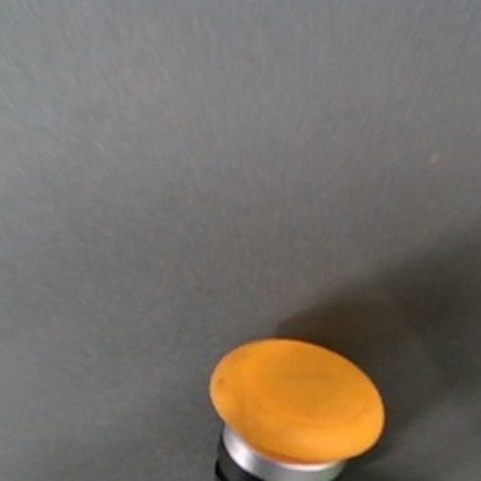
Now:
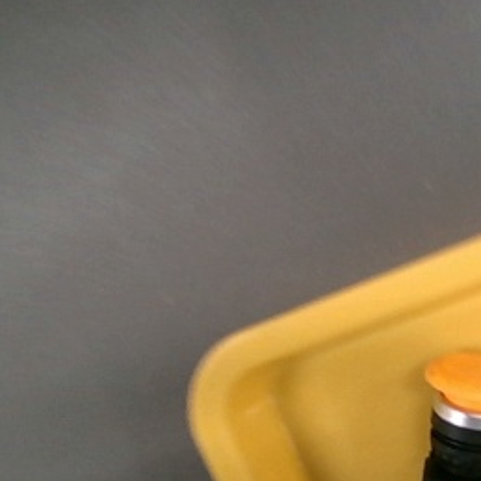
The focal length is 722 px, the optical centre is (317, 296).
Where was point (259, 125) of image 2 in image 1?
out of view
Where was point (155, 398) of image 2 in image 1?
out of view
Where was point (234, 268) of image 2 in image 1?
out of view
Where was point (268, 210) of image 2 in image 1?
out of view
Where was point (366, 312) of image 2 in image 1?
out of view
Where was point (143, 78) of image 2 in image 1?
out of view
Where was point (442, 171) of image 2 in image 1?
out of view
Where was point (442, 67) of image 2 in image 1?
out of view
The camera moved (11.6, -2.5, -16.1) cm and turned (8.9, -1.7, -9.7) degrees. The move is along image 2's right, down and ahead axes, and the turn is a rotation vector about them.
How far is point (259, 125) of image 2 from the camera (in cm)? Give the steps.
Match in image 1: out of view, so can't triangulate
Depth ≈ 28.1 cm
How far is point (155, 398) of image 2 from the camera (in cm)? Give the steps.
Match in image 1: out of view, so can't triangulate
Depth ≈ 32.1 cm
